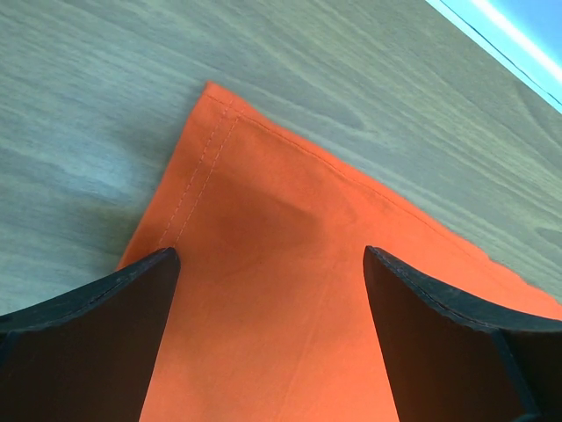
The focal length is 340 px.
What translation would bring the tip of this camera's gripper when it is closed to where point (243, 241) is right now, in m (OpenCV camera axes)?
(-0.013, -0.004, 0.012)

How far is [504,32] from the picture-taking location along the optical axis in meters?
0.19

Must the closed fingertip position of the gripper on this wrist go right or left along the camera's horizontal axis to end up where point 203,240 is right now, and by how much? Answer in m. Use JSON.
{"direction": "left", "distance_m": 0.030}

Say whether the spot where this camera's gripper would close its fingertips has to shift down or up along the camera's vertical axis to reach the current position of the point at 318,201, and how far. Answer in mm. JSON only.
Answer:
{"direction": "up", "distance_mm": 23}

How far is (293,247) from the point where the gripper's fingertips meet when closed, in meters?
0.02

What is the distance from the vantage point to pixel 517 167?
0.21 meters

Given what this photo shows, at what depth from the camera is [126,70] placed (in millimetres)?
135

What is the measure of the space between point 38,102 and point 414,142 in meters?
0.17

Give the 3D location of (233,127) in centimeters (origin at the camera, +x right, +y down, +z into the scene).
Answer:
(-2.2, -3.9, 15.1)

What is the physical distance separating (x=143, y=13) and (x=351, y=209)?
0.13 meters

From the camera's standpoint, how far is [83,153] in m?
0.14

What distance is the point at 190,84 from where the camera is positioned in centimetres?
14.4

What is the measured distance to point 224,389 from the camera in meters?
0.17

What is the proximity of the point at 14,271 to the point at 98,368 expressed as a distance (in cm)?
7.7

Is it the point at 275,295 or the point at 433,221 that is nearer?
the point at 275,295

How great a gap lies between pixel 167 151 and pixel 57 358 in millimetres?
93

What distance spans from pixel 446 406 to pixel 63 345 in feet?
0.28

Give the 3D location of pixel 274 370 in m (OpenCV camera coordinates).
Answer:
(-0.005, 0.080, 0.178)

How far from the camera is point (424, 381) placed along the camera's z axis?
88mm

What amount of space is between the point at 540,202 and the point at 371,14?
0.16m

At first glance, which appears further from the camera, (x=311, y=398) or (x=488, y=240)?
(x=488, y=240)

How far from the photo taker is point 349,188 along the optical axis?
17.5 cm

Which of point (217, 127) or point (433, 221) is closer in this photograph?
point (217, 127)

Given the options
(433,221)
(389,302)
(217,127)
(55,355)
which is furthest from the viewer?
(433,221)

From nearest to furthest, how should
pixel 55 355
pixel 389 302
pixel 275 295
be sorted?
1. pixel 55 355
2. pixel 389 302
3. pixel 275 295

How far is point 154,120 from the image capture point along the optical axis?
0.463 ft

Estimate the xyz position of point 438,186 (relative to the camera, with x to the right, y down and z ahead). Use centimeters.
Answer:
(8.8, -1.6, 19.3)
